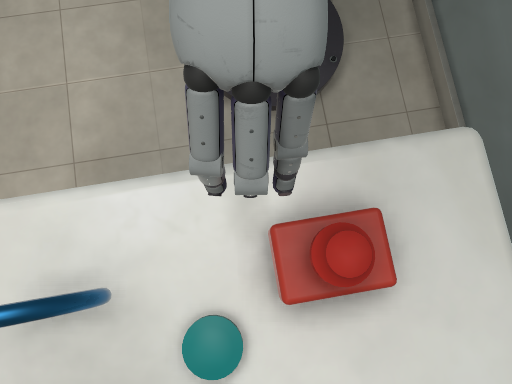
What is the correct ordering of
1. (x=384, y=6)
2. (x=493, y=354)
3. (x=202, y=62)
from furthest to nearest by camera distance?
(x=384, y=6), (x=493, y=354), (x=202, y=62)

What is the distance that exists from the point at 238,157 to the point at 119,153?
49.73 inches

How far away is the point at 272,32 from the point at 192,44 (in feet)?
0.110

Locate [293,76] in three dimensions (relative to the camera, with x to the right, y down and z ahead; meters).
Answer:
(0.016, -0.050, 0.170)

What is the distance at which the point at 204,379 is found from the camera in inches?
17.61

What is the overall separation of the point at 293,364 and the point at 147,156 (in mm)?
1056

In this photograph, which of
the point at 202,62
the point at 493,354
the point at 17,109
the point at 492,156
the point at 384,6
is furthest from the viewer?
the point at 384,6

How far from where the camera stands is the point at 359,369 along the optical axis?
1.488 ft

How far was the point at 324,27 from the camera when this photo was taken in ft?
0.550

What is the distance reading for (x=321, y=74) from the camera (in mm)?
1386

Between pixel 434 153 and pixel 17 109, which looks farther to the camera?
pixel 17 109

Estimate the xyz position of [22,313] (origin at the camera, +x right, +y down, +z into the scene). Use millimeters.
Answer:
(-171, 89, 285)

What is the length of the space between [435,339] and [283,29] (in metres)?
0.437

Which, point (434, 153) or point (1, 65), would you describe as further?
point (1, 65)

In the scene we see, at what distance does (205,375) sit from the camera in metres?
0.437

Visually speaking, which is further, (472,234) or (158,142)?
(158,142)

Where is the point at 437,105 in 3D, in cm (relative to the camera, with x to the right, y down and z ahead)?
(66.6, -31.7, 142.6)

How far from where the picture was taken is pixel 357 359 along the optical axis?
45.5cm

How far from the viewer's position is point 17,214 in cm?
47.5

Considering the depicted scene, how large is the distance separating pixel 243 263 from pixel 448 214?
0.867ft

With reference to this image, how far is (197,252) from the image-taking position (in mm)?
472

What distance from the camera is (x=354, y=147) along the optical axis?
0.507 meters

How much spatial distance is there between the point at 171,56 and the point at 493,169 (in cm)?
116.2
